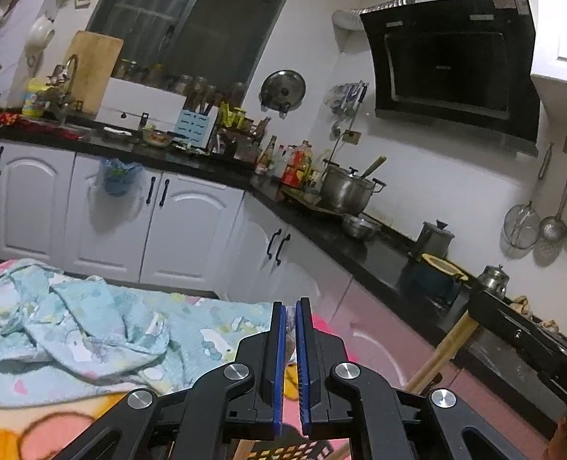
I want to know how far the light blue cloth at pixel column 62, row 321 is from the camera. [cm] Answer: 37.5 cm
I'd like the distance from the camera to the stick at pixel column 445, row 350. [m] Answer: 0.163 m
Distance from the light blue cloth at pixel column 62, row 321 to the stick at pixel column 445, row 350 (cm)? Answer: 50.2 cm
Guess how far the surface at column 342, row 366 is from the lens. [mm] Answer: 78 mm
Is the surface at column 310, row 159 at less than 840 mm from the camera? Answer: Nope
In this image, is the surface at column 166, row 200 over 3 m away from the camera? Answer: Nope
